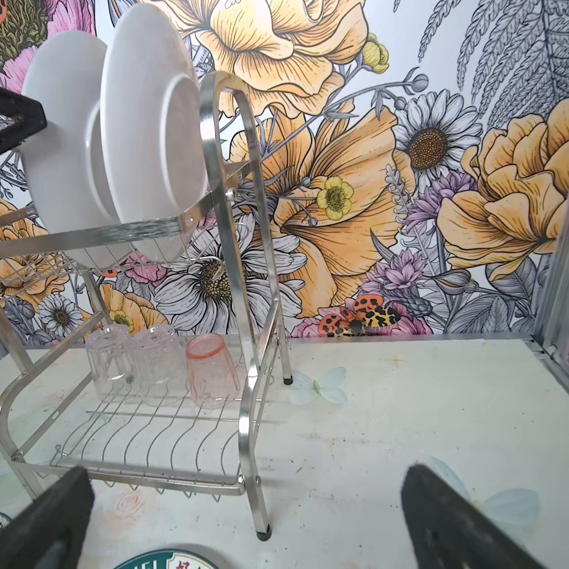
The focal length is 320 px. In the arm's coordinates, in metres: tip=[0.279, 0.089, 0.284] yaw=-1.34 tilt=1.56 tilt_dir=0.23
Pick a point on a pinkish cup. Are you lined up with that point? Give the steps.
Pinkish cup: at (212, 369)
Where the gripper would land if lowered vertically: below the picture
Offset right in the picture: about -0.071 m
Offset up in the picture: about 0.279 m
Picture right, in the arm's axes = (cos(yaw), sin(yaw)) = (cos(-1.34), sin(-1.34)) = (0.229, -0.973)
Picture up, in the arm's axes = (-sin(yaw), cos(yaw)) = (0.973, 0.229)
Move = offset right * picture right + offset up * picture up = -0.071 * (0.229, -0.973) + 0.279 * (0.973, 0.229) = (0.255, 0.133) m
New position = tip + move = (0.279, 0.089) + (0.255, 0.133) = (0.534, 0.222) m
Distance to move = sqrt(0.255^2 + 0.133^2) = 0.288 m
Lined up (within 0.02 m)? 0.288 >= 0.02, so no
